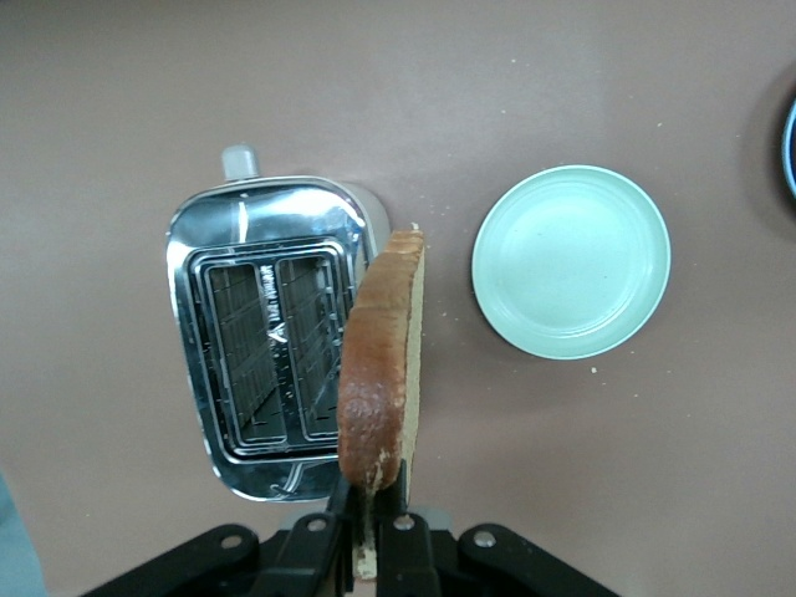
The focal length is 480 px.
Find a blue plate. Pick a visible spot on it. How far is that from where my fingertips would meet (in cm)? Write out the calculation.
Where the fingertips would meet: at (371, 485), depth ≈ 16.4 cm
Blue plate: at (573, 251), depth ≈ 50.4 cm
Ahead = object depth − fingertip depth = 50.4 − 16.4 = 34.0 cm
Right of the fingertips ≈ 19.0 cm
Down from the fingertips ≈ -11.7 cm
Distance = √(ahead² + right² + down²) = √(34.0² + 19.0² + (-11.7)²) = 40.7 cm
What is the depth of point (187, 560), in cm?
10.2
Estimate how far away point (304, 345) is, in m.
0.369
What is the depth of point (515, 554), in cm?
10.4
